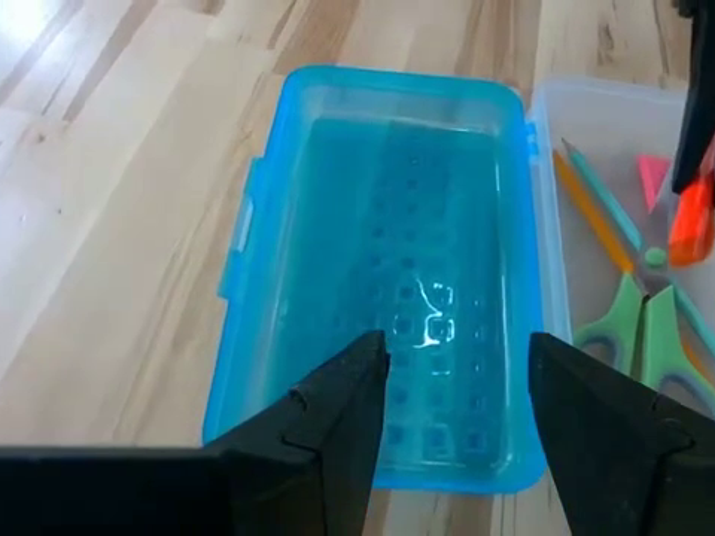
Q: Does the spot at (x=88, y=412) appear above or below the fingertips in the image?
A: Below.
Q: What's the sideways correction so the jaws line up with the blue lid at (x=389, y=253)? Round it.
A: Left by 0.03m.
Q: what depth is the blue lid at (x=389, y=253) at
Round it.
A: 0.26m.
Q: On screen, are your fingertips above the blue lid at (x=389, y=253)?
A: No.
